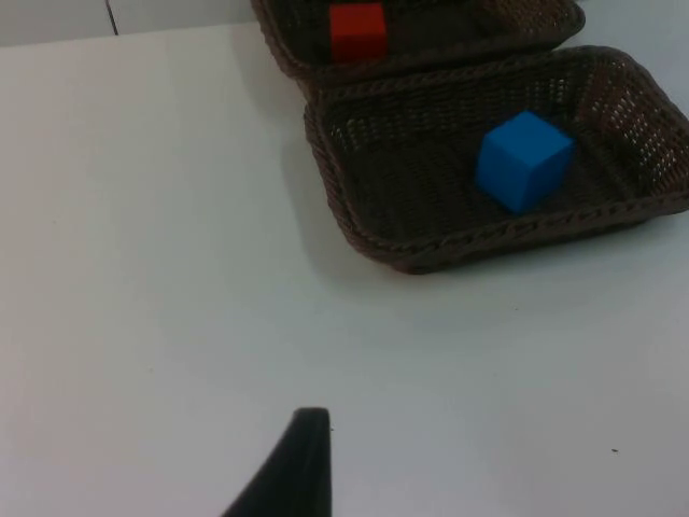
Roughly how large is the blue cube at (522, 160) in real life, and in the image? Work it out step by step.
Real size ≈ 7.0 cm
Edge pixels: (495, 198), (549, 124)
Size in the image = √((549 − 495)² + (198 − 124)²) = 92 px
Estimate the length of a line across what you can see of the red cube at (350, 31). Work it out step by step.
Real size ≈ 5.0 cm
Edge pixels: (330, 33), (385, 30)
Size in the image = √((385 − 330)² + (33 − 30)²) = 55 px
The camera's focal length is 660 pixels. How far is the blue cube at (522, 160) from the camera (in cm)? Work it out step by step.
Depth = focal length × real size ÷ size in the image = 660 × 7.0 ÷ 92 = 50.2 cm
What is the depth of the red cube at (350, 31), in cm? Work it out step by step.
Depth = focal length × real size ÷ size in the image = 660 × 5.0 ÷ 55 = 60.0 cm
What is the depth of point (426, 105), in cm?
57.2
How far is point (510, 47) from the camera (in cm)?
59.3
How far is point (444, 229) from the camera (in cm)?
51.9
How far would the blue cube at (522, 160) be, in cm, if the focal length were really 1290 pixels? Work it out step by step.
Depth = focal length × real size ÷ size in the image = 1290 × 7.0 ÷ 92 = 98.2 cm
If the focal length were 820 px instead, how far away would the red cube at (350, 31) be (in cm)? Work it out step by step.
Depth = focal length × real size ÷ size in the image = 820 × 5.0 ÷ 55 = 74.5 cm
